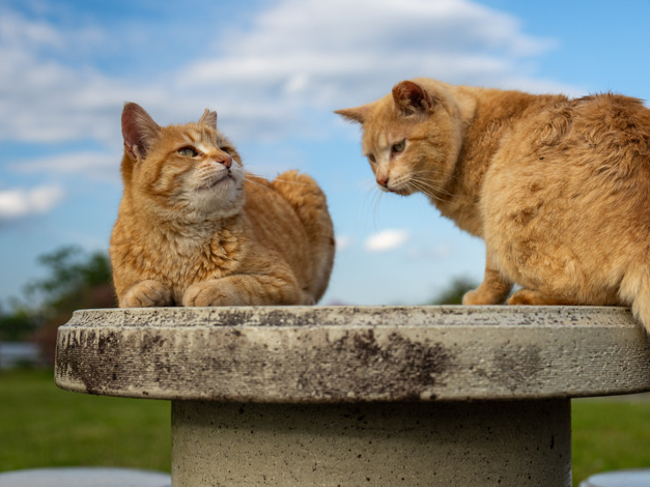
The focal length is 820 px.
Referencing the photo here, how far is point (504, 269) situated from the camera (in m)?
2.46

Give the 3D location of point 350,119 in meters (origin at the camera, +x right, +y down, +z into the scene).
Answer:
(0.11, -0.51, 3.38)

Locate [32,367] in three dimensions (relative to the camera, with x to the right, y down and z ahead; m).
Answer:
(-7.57, 3.21, 21.62)

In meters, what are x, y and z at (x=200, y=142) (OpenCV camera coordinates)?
(-0.41, -0.33, 2.71)

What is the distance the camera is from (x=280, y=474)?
201 cm

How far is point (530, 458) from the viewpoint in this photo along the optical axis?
2.10 meters

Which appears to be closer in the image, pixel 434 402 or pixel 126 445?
pixel 434 402

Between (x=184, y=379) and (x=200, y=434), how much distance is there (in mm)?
327

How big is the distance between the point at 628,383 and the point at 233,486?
1.03 meters

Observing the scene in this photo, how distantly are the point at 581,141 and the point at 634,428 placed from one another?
21.4 feet

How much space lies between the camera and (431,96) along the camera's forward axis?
296 cm

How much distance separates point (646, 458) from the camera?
6.50 metres

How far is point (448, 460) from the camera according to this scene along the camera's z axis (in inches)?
77.6

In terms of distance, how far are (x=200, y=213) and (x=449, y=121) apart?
3.15 ft

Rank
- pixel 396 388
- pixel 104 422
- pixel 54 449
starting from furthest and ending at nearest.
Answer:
1. pixel 104 422
2. pixel 54 449
3. pixel 396 388

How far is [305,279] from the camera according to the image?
3.29 metres

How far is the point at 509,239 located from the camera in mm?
2394

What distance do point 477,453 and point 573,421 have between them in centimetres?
708

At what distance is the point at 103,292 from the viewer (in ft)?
58.6

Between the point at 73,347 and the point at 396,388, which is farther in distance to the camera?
the point at 73,347

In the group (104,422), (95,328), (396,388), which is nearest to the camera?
(396,388)

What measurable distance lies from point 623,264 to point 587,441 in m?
5.69
